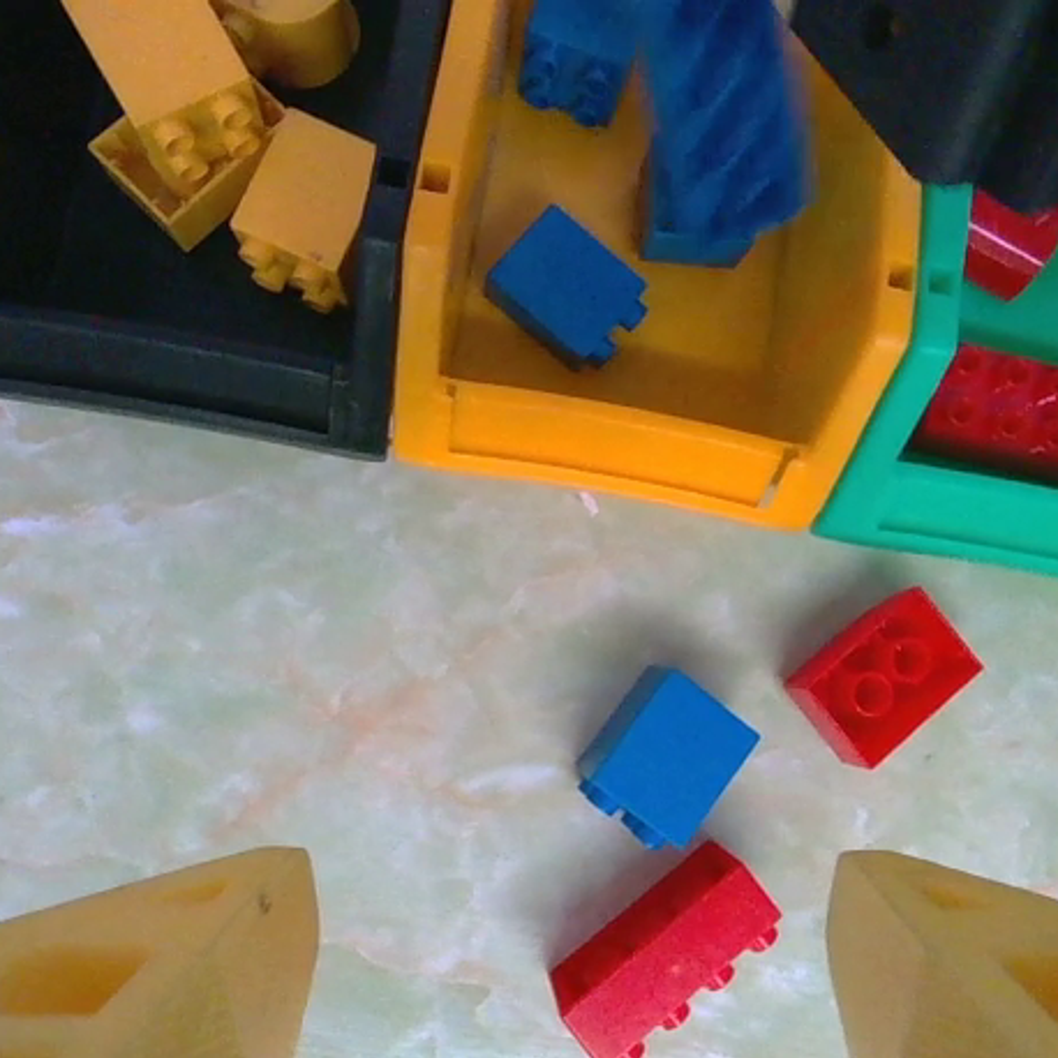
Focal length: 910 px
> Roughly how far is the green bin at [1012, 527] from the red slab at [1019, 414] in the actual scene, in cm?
Just about 4.1 centimeters.
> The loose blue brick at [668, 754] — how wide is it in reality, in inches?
Looks like 1.4 inches.
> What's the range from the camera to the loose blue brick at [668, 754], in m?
0.248 meters from the camera.
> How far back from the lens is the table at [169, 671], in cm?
26.5 centimeters or so.
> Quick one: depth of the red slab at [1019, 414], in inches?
10.9 inches from the camera.
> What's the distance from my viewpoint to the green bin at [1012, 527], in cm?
25.9 centimeters from the camera.
